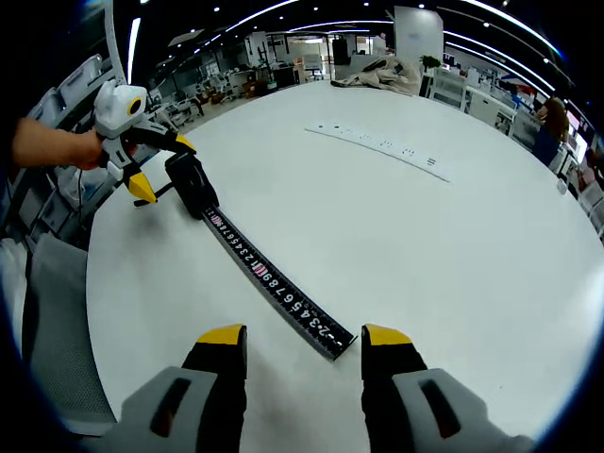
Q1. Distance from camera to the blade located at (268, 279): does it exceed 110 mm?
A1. Yes

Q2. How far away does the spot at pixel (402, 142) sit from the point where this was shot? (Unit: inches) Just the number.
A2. 12.6

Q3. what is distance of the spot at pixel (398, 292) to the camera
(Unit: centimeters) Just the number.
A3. 16.1

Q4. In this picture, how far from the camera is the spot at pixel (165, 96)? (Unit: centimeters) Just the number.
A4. 340.1

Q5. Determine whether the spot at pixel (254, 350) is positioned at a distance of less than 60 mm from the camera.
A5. No

